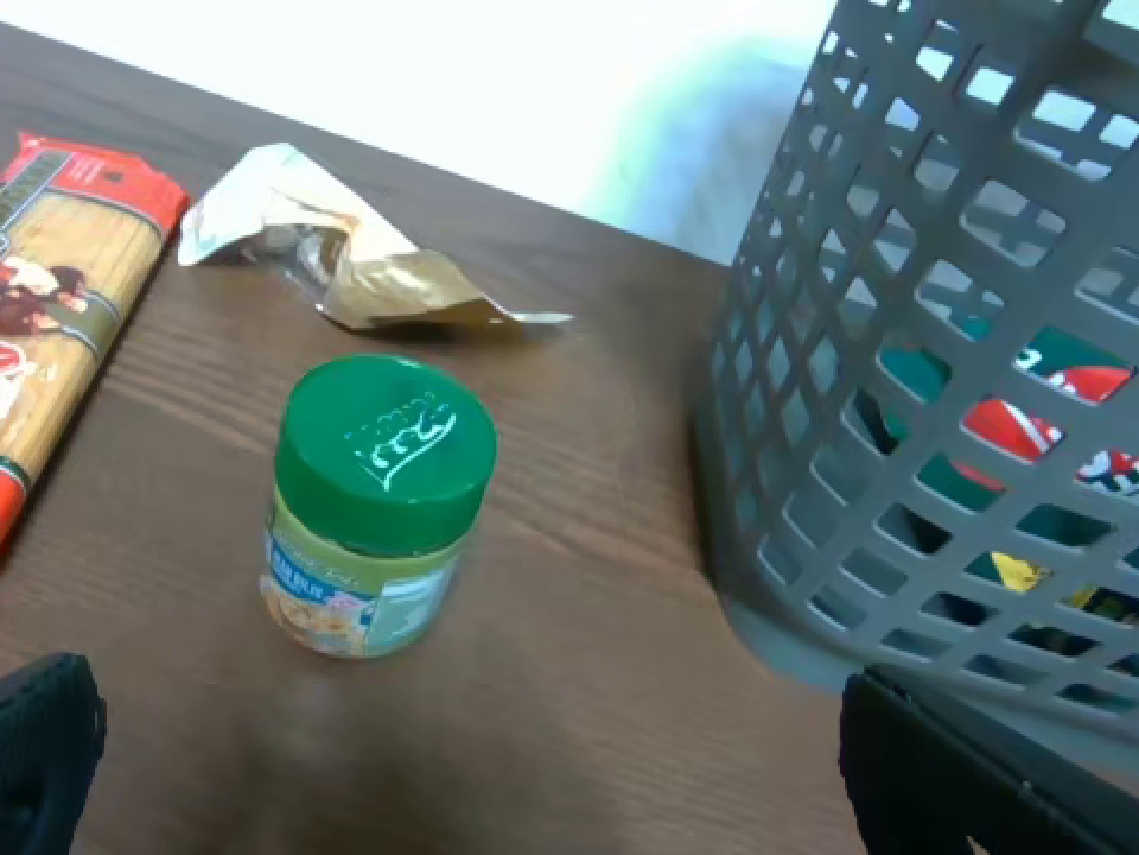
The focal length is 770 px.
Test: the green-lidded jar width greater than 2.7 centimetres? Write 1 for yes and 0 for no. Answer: 1
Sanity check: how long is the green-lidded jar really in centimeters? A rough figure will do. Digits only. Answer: 10
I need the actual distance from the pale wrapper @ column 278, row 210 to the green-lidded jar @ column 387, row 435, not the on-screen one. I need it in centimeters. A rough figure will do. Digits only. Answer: 23
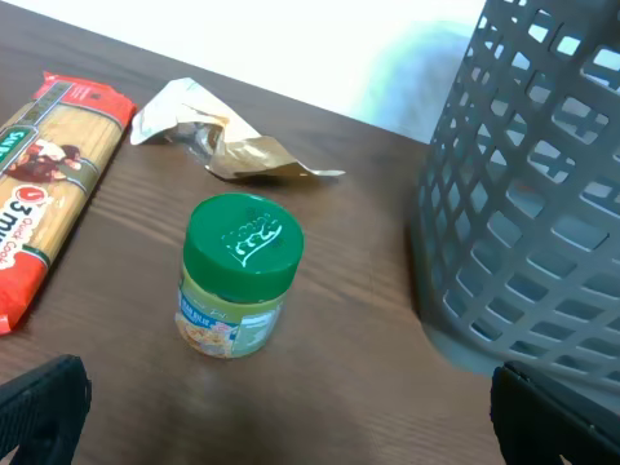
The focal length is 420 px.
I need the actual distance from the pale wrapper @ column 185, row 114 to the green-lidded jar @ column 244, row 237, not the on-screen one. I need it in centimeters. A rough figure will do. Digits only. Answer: 23
